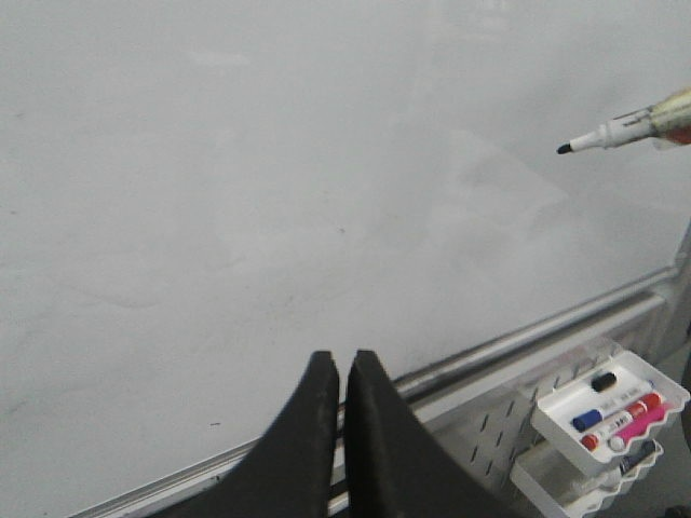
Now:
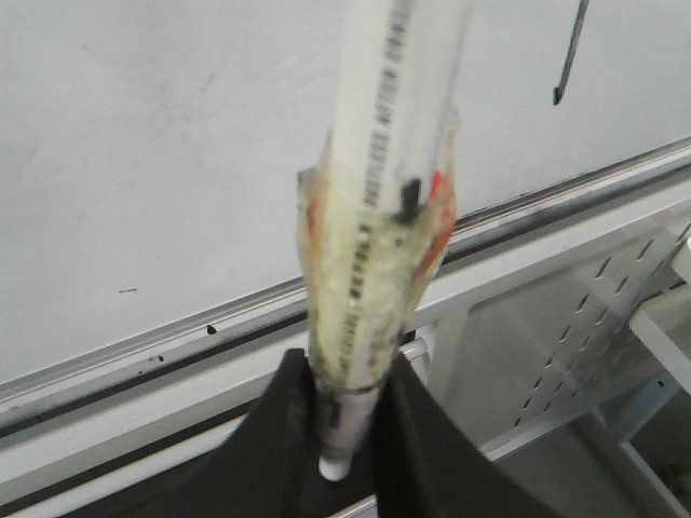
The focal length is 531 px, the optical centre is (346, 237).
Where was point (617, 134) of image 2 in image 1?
[478, 327]
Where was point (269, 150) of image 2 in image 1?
[306, 335]
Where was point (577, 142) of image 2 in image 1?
[457, 331]
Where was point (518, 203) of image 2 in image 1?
[429, 369]
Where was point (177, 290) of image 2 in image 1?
[239, 425]
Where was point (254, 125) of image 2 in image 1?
[302, 321]
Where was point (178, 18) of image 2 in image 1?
[284, 274]
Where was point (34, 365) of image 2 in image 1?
[146, 479]
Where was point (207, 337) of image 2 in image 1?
hidden
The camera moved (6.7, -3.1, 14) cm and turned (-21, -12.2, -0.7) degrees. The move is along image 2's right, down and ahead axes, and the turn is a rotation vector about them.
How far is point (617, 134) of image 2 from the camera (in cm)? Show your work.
Match in image 1: (478, 327)
Lens distortion: small
With the camera's turn undone = (478, 327) rotated by (21, 12.2, 0.7) degrees = (609, 131)
Parallax in x = 609 - 617 = -8 px, too small to triangulate
Depth by eye ≈ 25.0 cm
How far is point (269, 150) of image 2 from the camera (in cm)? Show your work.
Match in image 1: (306, 335)
Lens distortion: small
With the camera's turn undone = (306, 335) rotated by (21, 12.2, 0.7) degrees = (421, 138)
Parallax in x = 421 - 269 = 152 px
Pixels from centre = 421 - 346 = 75 px
Depth = (focal length * move right - pixels from centre * move ahead) / parallax = (531 * 6.7 - 75 * 14) / 152 = (3557.7 - 1050) / 152 = 2507.7 / 152 = 16.5 cm
